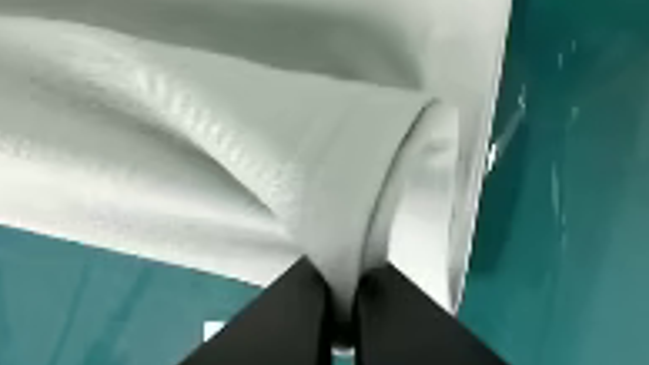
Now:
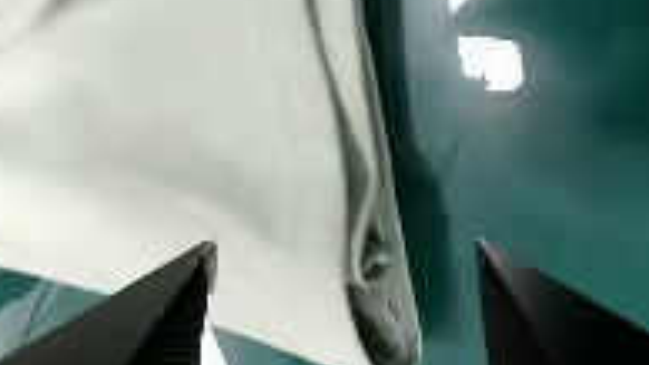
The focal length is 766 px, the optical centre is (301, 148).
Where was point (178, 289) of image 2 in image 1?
on the gripper
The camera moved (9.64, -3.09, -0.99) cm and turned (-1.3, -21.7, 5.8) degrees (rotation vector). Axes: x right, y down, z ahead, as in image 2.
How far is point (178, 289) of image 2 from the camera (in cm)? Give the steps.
In image 1: it moves with the camera, so can't triangulate
Depth ~ 14.0 cm
